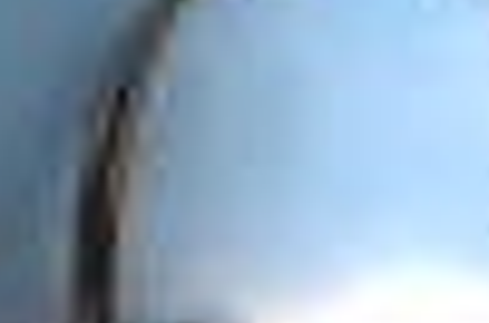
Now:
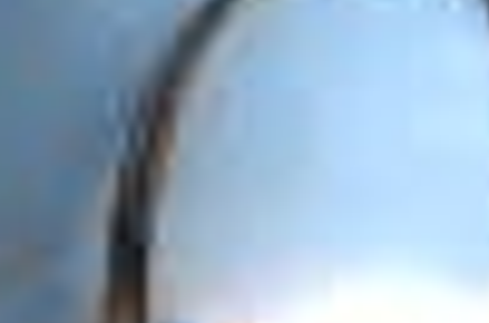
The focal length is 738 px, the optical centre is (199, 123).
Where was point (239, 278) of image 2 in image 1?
[230, 268]
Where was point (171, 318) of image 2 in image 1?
[144, 311]
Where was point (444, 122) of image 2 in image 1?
[448, 97]
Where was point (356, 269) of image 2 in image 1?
[356, 255]
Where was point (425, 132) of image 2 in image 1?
[427, 108]
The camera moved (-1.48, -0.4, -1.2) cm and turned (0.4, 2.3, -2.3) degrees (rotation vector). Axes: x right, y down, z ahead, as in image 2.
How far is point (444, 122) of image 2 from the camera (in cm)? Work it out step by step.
Same point in image 1: (448, 97)
Lens distortion: too large to triangulate
Estimated depth ≈ 29.6 cm
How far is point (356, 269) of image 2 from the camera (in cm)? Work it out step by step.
Same point in image 1: (356, 255)
Lens distortion: small
Without the rotation = (356, 255) rotated by (-0.4, -2.3, 2.3) degrees = (320, 265)
Disparity in x = 320 - 356 = -36 px
Pixels from centre = 320 - 199 = 121 px
Depth = (focal length × move right - pixels from centre × move ahead) / disparity = (738 × (-1.48) - 121 × (-1.2)) / (-36) = (-1092.24 - (-145.2)) / (-36) = -947.04 / (-36) = 26.3 cm
